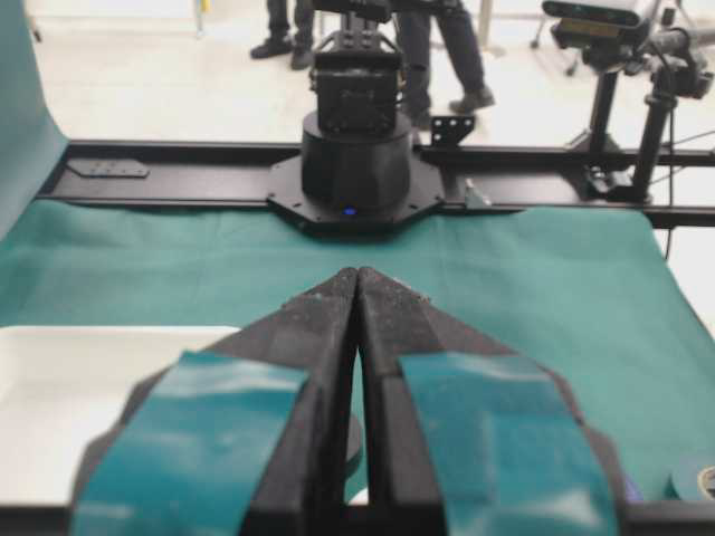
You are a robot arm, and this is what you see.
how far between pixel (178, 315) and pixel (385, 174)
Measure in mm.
Estimated: 654 millimeters.
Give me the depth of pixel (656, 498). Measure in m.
Looks like 0.095 meters.
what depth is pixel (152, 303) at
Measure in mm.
135 millimeters.
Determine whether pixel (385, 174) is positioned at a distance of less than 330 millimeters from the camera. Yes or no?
no
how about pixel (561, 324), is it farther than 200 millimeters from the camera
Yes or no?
no
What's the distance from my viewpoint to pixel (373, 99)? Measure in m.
It's roughly 0.756 meters from the lens.
